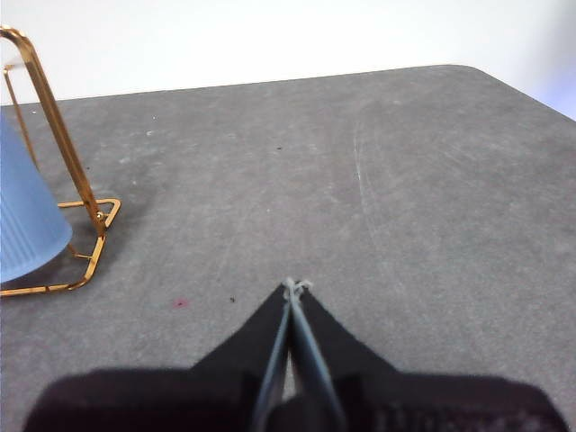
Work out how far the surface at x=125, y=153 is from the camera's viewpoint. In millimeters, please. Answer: 499
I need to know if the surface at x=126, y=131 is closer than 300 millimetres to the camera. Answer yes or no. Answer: no
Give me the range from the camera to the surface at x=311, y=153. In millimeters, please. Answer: 475
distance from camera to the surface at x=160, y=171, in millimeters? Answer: 455
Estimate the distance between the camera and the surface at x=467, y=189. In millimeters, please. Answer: 392
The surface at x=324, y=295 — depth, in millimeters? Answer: 287
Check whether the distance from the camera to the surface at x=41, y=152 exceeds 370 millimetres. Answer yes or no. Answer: yes
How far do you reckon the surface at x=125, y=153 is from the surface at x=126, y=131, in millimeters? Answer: 71
